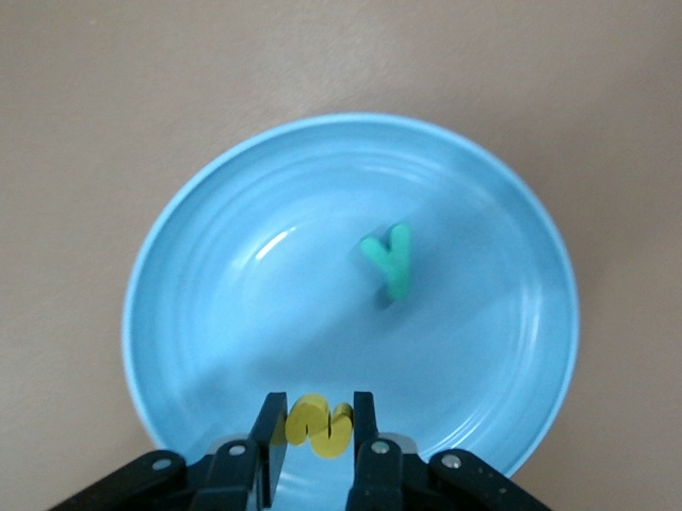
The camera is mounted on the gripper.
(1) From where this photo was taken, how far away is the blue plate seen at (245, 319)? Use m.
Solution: It's about 0.192 metres away.
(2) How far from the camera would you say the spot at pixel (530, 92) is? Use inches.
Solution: 7.4 inches, roughly.
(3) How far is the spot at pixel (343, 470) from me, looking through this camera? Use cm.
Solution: Maybe 20.6 centimetres.
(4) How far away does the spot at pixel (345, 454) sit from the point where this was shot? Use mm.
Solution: It's 204 millimetres away.
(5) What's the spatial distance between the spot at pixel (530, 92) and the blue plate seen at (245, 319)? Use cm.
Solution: I get 16.7 centimetres.
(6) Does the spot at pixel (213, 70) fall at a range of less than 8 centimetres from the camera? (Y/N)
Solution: N
